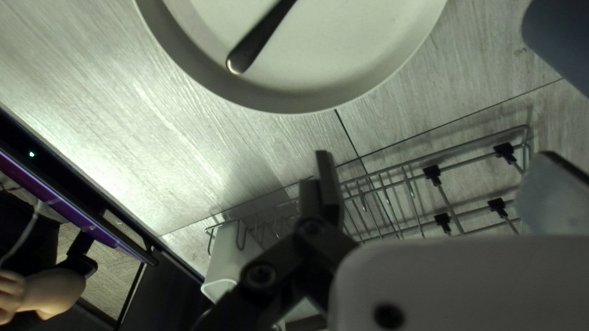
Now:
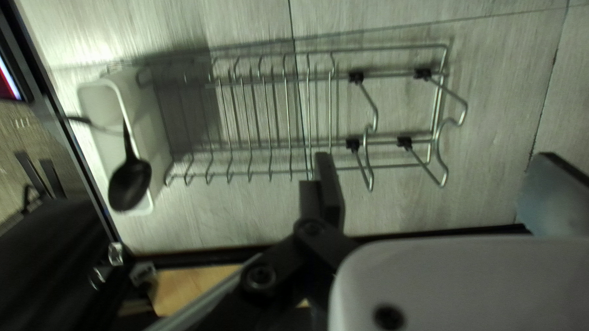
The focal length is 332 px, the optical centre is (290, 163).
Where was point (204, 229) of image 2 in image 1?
hidden
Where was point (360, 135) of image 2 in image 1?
[447, 208]
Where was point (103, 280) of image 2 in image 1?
out of view
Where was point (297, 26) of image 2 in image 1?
[361, 148]
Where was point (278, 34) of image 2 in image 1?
[344, 159]
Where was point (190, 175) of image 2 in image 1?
hidden
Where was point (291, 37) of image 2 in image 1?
[357, 157]
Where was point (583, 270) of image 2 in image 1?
on the gripper
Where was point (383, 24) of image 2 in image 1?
[448, 119]
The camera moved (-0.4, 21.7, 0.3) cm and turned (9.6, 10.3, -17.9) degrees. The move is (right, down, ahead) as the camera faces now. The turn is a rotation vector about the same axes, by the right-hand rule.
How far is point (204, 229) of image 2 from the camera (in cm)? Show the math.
Same point in image 1: hidden, so can't triangulate
Depth ~ 52.0 cm
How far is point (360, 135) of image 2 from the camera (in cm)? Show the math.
Same point in image 1: (447, 208)
Lens distortion: small
Without the rotation = (447, 208) rotated by (-9.6, -10.3, 17.9) degrees = (356, 298)
Parallax in y = 298 - 135 = 163 px
Pixels from centre = 298 - 163 = 135 px
Depth = (focal length * move down - pixels from centre * move ahead) / parallax = (332 * 21.7 - 135 * 0.3) / 163 = (7204.4 - 40.5) / 163 = 7163.9 / 163 = 44.0 cm
